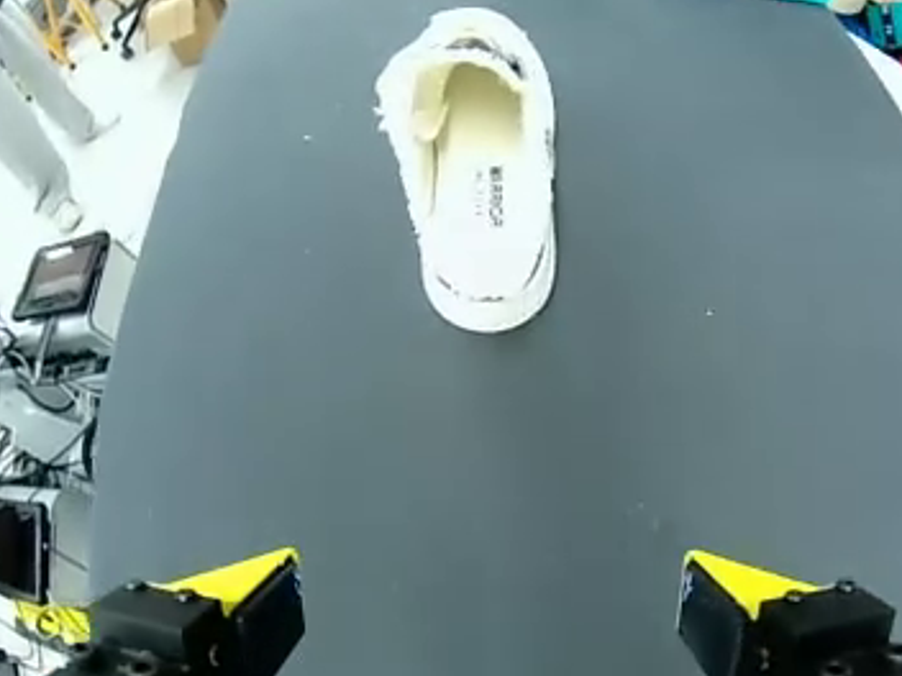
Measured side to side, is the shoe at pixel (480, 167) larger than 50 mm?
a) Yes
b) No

a

